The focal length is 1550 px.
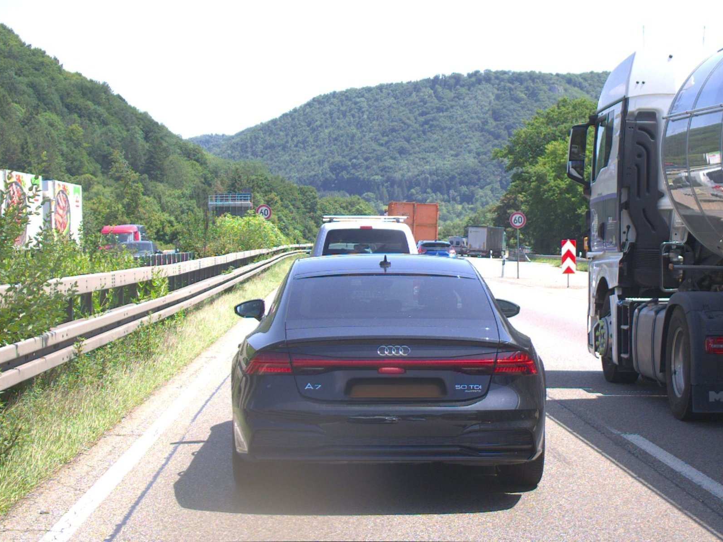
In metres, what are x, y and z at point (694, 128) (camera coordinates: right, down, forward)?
(2.96, -1.26, 13.79)

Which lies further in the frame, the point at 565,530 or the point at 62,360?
the point at 62,360

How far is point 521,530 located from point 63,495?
9.00ft

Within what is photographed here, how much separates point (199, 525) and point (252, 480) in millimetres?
897

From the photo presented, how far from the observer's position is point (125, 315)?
16329mm

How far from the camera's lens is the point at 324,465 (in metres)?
8.27

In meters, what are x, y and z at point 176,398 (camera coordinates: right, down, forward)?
(-1.74, 1.19, 14.55)

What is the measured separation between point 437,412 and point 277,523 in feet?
3.39

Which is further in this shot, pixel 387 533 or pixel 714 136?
pixel 714 136

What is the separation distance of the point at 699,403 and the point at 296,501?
5.01m

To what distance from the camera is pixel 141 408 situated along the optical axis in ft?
44.1

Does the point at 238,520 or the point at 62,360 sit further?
the point at 62,360

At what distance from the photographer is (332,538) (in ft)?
26.0

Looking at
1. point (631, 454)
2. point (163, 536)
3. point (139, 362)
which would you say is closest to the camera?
point (163, 536)

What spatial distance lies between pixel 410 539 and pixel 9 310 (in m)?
4.77

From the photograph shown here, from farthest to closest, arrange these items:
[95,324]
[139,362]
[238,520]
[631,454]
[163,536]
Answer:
[139,362] → [95,324] → [631,454] → [238,520] → [163,536]

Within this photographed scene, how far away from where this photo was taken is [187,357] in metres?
18.0

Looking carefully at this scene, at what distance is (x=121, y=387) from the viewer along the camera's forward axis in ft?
45.0

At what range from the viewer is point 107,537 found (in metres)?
7.74

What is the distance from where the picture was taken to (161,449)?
11.0 metres

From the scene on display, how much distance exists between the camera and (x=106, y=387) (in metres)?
13.3

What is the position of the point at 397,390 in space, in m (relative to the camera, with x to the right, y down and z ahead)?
(0.19, 0.64, 8.28)

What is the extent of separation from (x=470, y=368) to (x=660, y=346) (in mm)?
6591
